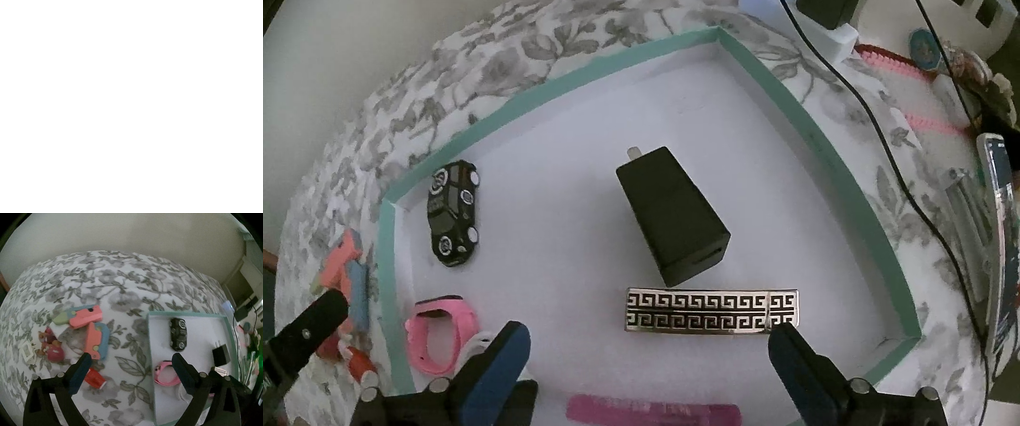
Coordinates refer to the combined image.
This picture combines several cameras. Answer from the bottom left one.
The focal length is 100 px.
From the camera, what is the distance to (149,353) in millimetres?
190

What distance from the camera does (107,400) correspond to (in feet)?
0.472

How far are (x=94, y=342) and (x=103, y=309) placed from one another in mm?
83

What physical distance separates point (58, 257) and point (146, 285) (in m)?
0.507

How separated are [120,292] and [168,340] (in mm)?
157

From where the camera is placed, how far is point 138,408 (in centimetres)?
14.1

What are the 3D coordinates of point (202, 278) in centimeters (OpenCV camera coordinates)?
(32.6, -21.9, 34.2)

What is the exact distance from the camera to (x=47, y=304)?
0.212 m

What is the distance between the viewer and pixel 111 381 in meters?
0.161

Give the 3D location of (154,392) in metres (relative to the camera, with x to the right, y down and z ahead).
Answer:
(0.044, 0.124, 0.154)

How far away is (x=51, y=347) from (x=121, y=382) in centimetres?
14.4

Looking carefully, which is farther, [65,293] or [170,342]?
[65,293]

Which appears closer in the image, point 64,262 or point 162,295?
point 162,295

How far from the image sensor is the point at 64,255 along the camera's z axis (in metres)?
0.342

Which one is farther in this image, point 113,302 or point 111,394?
point 113,302

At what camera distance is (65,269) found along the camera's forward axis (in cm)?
28.2

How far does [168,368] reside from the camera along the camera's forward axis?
0.580 feet
